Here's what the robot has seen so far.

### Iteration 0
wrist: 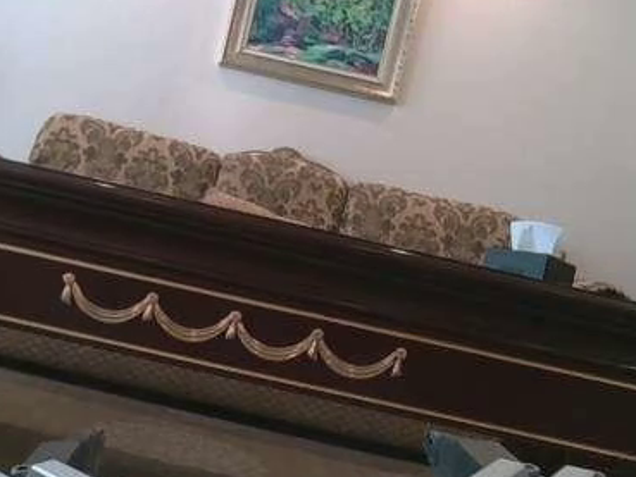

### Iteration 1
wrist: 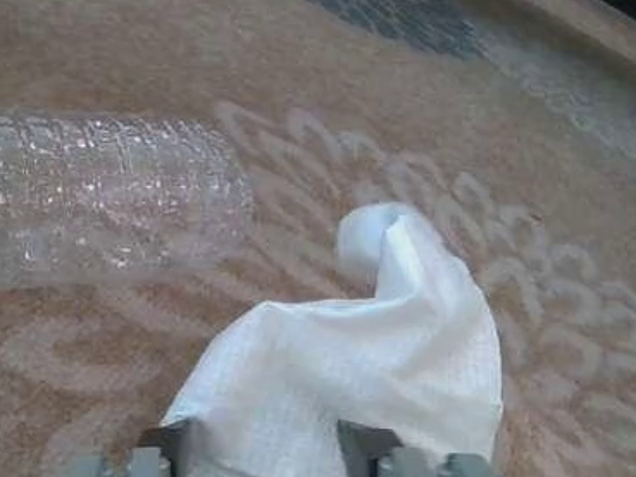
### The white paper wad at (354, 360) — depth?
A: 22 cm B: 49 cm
A: 22 cm

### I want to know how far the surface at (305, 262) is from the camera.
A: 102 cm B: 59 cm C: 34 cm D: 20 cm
C: 34 cm

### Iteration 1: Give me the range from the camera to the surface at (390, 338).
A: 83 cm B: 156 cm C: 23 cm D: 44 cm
C: 23 cm

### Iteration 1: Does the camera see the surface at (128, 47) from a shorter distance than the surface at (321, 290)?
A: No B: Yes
A: No

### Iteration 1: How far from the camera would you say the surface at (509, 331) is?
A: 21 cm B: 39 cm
B: 39 cm

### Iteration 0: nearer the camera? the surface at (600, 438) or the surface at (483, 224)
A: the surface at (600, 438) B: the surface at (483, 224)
A: the surface at (600, 438)

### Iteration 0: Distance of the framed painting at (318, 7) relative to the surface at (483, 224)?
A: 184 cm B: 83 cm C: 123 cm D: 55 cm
C: 123 cm

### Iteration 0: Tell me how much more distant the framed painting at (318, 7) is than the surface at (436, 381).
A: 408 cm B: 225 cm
B: 225 cm

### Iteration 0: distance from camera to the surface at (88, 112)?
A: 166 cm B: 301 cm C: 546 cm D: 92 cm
B: 301 cm

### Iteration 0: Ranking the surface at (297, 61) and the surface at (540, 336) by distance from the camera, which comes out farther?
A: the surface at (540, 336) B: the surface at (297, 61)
B: the surface at (297, 61)

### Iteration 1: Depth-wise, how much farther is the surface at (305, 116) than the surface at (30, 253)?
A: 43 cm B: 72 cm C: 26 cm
C: 26 cm

